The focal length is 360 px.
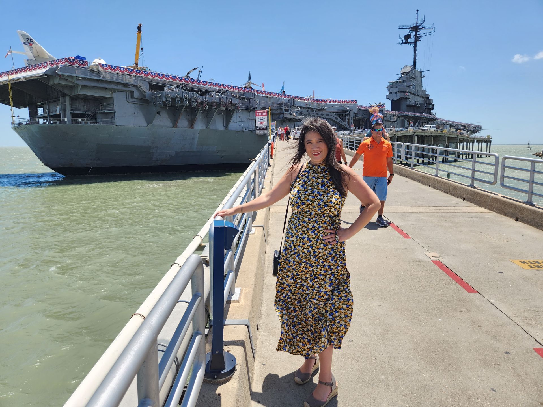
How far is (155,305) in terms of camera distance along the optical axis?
1.50 meters

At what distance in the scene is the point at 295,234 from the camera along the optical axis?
2.38 metres

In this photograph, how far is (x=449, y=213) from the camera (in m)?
7.69

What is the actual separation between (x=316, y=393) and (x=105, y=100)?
102ft

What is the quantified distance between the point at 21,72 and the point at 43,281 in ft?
88.5

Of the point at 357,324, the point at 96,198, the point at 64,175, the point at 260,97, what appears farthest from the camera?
the point at 260,97

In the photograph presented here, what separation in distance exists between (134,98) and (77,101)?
13.8ft

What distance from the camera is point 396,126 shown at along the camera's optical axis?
2501 inches

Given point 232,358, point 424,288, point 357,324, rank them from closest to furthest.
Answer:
point 232,358 → point 357,324 → point 424,288

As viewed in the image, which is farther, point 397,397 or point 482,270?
point 482,270

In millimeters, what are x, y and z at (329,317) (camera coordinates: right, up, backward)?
(373, -741, -2344)

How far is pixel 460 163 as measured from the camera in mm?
52906

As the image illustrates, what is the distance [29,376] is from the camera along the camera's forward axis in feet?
16.0

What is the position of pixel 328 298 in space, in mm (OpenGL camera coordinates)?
(371, -613, -2346)

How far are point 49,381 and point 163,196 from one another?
1549 cm

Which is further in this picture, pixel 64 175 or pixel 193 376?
pixel 64 175

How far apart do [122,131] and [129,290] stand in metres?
23.5

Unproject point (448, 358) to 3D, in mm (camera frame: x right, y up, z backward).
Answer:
(1442, -1258, -2941)

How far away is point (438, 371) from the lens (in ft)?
9.14

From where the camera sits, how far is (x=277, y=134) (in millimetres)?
37781

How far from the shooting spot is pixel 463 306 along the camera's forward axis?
12.4 feet

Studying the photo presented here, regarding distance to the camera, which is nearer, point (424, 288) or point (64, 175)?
point (424, 288)

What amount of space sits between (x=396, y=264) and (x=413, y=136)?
161 feet
